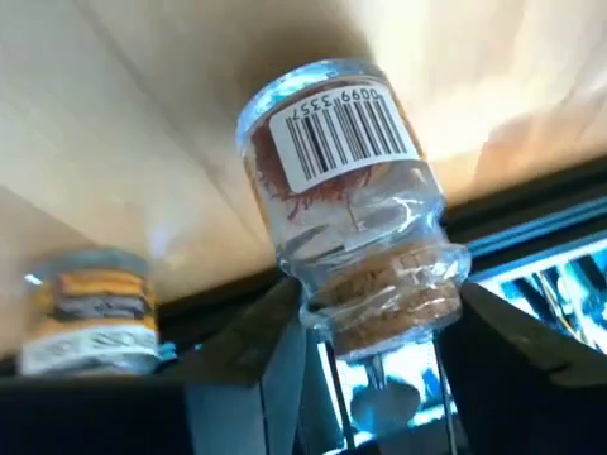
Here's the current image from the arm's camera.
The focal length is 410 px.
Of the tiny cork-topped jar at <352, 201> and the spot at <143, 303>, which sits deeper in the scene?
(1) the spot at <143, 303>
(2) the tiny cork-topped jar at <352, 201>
(1)

